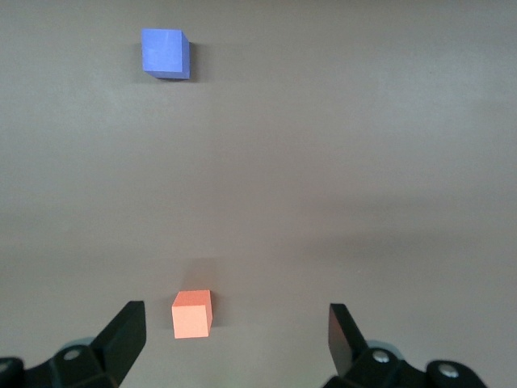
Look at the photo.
Is the small matte sky-blue cube located at x=166, y=50 down or up from the orange block located at x=192, y=305 as it appears in the image?
Answer:
up
To line up with the orange block located at x=192, y=305, should the gripper slide right or left?
Answer:
left
which way must the small matte sky-blue cube located at x=166, y=50 travel sideways to end up centred in the photo?
Answer:
right
Would 800mm of travel straight ahead put the fingertips short of the orange block located at x=192, y=305? Write 1 for yes and 0 for no.
Answer:
0
If the camera-carrying gripper advances 600mm, do the fingertips travel past the point even with the small matte sky-blue cube located at x=166, y=50? Write 1 for yes and 0 for no.
Answer:
1
